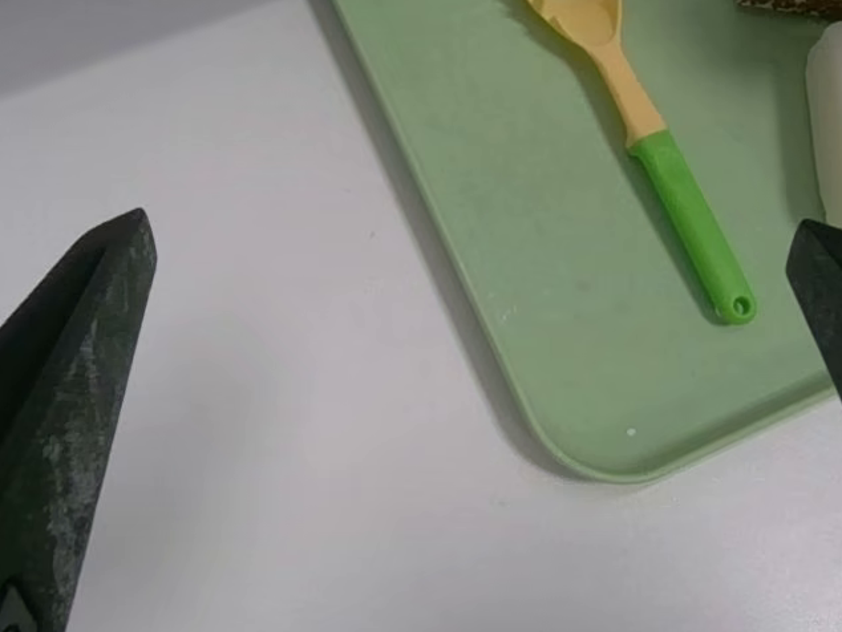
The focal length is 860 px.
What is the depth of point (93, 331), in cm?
9.8
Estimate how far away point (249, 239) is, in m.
0.311
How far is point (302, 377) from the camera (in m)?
0.297
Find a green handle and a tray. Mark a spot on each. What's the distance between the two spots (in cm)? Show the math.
Green handle: pixel (654, 148), depth ≈ 31.3 cm
Tray: pixel (648, 384), depth ≈ 30.2 cm
Gap in the image plane ≈ 8.5 cm
Depth gap = 31.3 − 30.2 = 1.1 cm
Straight-line distance = √(gap in the image plane² + depth gap²) = √(8.5² + 1.1²) = 8.6 cm
